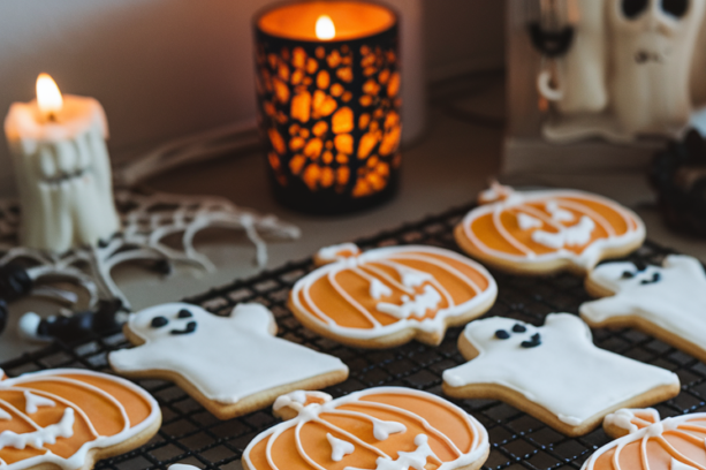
> How far from the camera would you say pixel (403,353) is, in mm? A rough figure will do.
roughly 623 mm
> How far does the white pillar candle at (60,168) lie from the point of view of this shot, in mm? A rough figure will do.
roughly 661 mm
> Tell me how far into the scene pixel (217,340) sits, measured from the camera. (Unit: mm) A rough figure will do.
roughly 601 mm
> How far does the white pillar candle at (60,168) sit from pixel (97,355), in mm? A rough figure will do.
roughly 85 mm
